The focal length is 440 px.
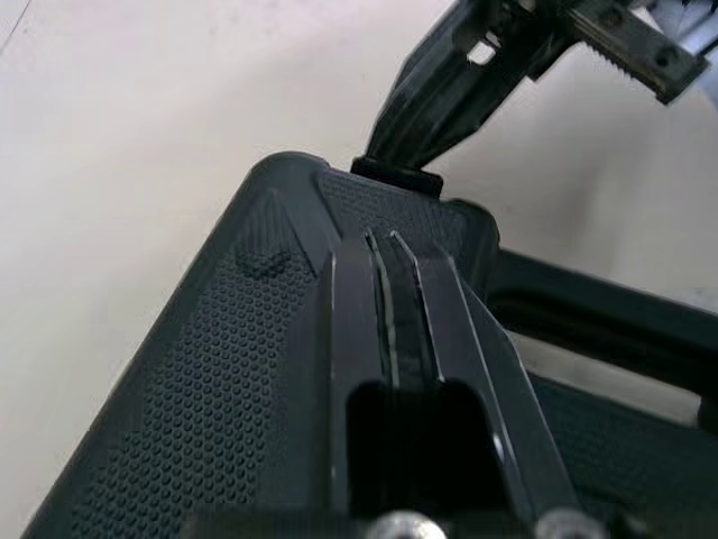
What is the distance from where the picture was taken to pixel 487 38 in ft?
0.500

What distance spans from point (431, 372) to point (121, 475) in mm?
72

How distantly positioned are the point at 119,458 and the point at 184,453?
0.046 ft

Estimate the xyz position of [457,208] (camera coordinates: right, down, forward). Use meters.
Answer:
(0.028, -0.017, 0.126)

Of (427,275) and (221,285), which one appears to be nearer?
(427,275)

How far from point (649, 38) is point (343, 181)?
0.343ft

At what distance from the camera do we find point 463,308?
0.067 m

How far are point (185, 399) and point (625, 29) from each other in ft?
0.538

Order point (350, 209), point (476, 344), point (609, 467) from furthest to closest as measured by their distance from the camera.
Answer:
1. point (350, 209)
2. point (609, 467)
3. point (476, 344)

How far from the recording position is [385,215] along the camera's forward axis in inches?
4.87

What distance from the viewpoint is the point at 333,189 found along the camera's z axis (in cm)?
12.7

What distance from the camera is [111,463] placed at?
9.1 cm

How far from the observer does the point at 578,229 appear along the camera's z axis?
19.6cm

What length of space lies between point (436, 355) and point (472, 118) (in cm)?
11.8

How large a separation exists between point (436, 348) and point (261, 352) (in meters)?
0.050

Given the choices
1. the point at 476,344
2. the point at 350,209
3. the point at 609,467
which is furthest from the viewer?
the point at 350,209

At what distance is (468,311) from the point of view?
2.60 inches

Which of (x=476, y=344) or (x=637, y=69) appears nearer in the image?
(x=476, y=344)

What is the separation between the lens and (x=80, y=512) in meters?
0.085

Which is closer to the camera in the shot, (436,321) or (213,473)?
(436,321)

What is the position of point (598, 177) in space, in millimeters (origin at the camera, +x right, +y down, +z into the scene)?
(117, -44, 216)

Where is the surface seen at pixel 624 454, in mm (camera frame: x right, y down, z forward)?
(54, 38, 90)

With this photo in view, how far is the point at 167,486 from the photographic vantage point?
88 millimetres
